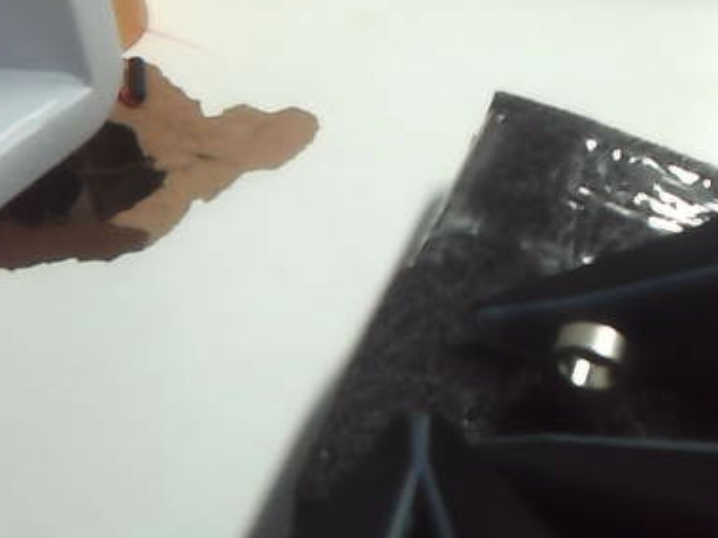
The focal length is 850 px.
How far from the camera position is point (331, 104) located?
0.779ft

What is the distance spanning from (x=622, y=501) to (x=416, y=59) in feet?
0.60

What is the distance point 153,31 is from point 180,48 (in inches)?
0.46

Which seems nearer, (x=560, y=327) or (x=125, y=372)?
(x=560, y=327)

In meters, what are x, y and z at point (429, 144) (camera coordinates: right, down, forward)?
(0.019, -0.033, 0.227)

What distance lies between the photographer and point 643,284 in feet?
0.34

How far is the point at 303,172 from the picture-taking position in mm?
216

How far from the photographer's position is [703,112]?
23.4cm

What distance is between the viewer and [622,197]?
0.535 feet

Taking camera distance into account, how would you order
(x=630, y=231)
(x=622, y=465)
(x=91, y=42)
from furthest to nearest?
1. (x=91, y=42)
2. (x=630, y=231)
3. (x=622, y=465)

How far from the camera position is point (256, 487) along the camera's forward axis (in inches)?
6.44

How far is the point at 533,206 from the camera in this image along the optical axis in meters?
0.16

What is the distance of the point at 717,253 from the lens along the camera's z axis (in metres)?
0.10

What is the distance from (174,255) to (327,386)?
0.05 m

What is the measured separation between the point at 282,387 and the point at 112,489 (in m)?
0.04

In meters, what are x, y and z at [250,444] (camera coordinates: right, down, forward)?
(-0.021, 0.034, 0.168)

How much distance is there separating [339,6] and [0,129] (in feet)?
0.38

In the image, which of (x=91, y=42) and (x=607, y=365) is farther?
(x=91, y=42)

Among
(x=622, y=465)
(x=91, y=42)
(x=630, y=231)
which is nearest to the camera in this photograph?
(x=622, y=465)

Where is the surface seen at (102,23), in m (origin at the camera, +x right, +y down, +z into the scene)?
(-0.055, -0.053, 0.189)

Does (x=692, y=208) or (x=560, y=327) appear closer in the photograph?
(x=560, y=327)

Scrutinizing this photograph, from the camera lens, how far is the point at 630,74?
0.24 metres

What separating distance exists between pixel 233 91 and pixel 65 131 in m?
0.06
